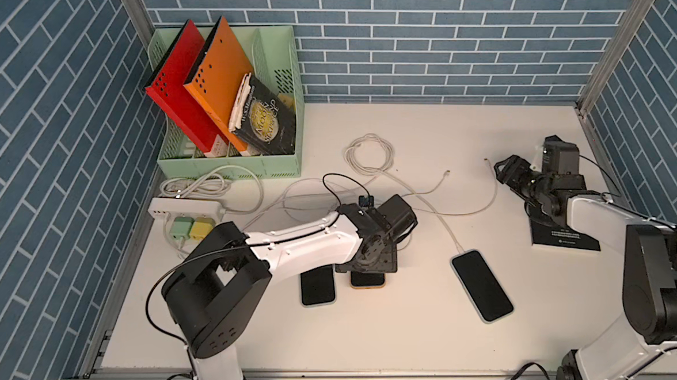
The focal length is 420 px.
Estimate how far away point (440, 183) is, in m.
1.064
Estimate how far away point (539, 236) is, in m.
0.960
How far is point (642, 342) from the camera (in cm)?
51.4
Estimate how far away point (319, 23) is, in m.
1.059
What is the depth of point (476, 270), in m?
0.914
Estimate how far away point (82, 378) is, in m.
0.824
